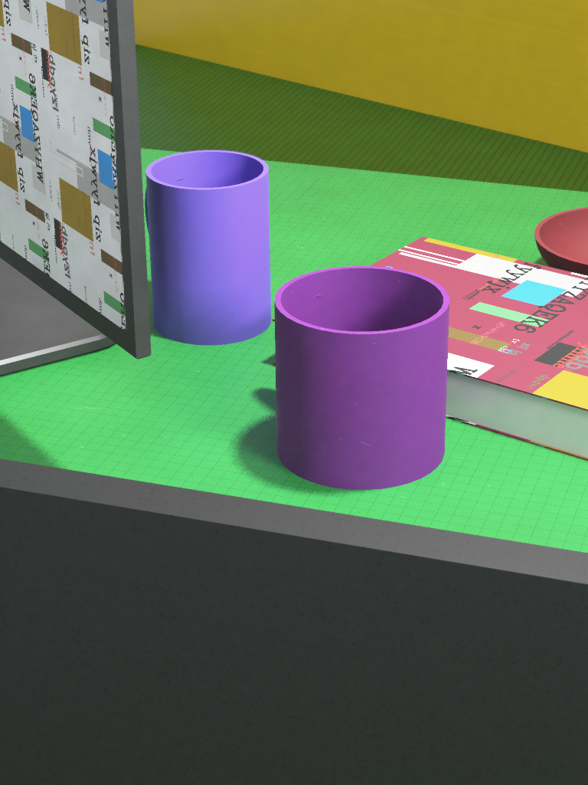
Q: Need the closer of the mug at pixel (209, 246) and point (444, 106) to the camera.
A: the mug at pixel (209, 246)
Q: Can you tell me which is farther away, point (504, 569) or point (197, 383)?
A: point (197, 383)
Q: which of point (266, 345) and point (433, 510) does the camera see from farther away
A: point (266, 345)
